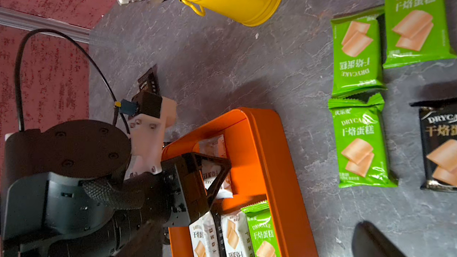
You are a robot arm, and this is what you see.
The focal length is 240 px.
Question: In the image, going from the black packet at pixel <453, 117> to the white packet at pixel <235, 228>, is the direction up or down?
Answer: down

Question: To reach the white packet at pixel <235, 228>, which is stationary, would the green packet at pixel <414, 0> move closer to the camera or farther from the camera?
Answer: farther

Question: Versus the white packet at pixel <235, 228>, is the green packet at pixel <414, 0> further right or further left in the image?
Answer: right

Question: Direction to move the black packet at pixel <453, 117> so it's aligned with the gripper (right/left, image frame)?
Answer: left

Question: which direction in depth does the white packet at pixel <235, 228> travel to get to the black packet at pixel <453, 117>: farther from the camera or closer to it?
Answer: closer

